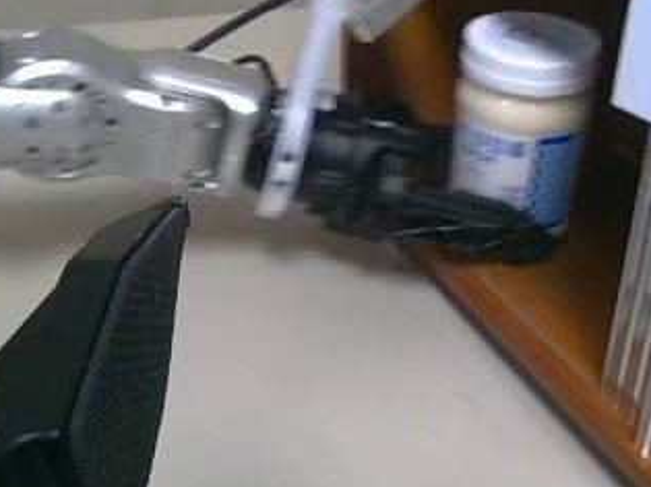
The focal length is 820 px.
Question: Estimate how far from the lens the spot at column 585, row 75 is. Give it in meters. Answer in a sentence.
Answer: Along the camera's viewing axis, the spot at column 585, row 75 is 0.311 m out.

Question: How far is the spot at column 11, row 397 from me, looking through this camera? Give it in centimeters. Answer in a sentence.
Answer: The camera sees the spot at column 11, row 397 at a depth of 7.1 cm.

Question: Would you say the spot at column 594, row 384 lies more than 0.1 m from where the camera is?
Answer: yep

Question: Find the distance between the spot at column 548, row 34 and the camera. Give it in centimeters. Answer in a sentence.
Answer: Seen from the camera, the spot at column 548, row 34 lies at a depth of 32.6 cm.

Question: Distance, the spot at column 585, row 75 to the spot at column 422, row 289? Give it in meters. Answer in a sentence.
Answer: As the crow flies, the spot at column 585, row 75 to the spot at column 422, row 289 is 0.124 m.

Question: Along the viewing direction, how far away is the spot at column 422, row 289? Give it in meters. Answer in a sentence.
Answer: From where the picture was taken, the spot at column 422, row 289 is about 0.378 m away.

